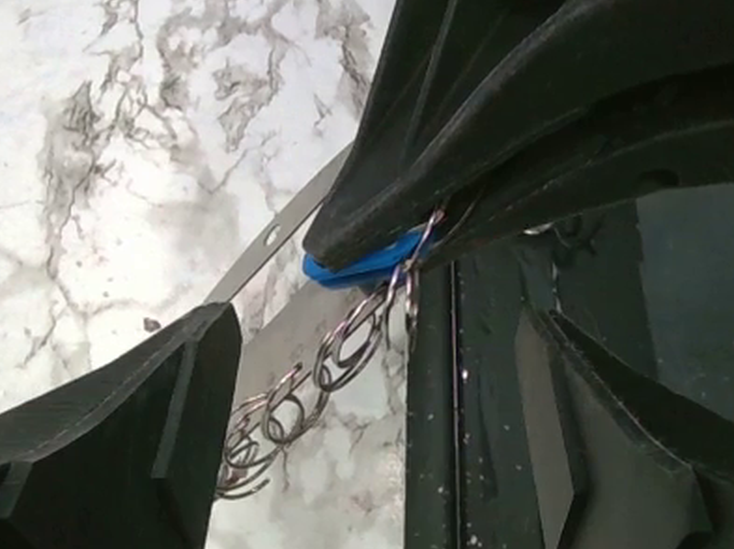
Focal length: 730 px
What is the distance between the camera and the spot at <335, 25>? 51.9 centimetres
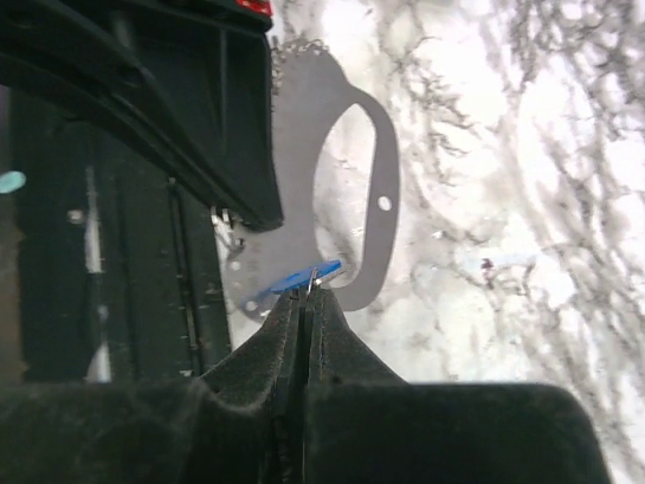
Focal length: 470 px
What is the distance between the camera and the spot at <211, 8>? 17.0 centimetres
